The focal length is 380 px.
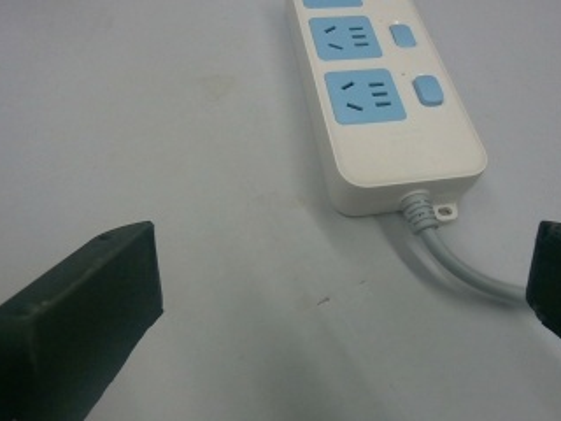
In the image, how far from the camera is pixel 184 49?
0.232 m

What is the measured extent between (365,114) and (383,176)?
0.109 feet

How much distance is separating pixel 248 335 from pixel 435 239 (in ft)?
0.289

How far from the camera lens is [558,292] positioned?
3.06 inches

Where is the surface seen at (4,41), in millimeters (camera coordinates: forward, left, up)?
(234, 160, 99)

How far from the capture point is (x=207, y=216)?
0.592ft

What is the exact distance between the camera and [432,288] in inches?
6.47

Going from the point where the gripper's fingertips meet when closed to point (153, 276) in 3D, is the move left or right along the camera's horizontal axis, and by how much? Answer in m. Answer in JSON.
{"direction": "left", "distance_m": 0.046}

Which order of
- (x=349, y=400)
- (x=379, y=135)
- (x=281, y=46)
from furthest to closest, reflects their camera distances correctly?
(x=281, y=46) > (x=379, y=135) > (x=349, y=400)

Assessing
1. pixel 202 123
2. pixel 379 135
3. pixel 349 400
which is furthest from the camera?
pixel 202 123

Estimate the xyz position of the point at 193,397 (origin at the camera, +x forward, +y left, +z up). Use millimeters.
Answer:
(146, 32, -70)

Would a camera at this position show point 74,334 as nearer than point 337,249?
Yes

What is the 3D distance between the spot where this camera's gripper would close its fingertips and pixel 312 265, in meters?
0.061

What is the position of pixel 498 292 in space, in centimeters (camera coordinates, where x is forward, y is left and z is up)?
(15.3, -9.2, -3.4)

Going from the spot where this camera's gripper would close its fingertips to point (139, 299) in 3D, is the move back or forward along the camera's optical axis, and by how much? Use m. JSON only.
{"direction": "back", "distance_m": 0.028}

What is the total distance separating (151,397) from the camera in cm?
14.6

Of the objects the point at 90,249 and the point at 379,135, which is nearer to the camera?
the point at 90,249

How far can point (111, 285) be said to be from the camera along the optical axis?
75mm

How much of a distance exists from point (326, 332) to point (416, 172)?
7.7 cm

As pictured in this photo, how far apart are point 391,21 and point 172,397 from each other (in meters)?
0.209

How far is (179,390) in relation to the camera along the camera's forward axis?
14.7 centimetres

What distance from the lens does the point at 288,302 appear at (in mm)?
162

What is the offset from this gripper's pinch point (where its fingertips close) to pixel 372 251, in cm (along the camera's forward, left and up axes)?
(6.1, -2.5, -1.3)

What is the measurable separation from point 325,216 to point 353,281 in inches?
1.32

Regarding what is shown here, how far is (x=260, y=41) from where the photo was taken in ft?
0.777

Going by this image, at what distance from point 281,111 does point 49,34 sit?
0.490ft
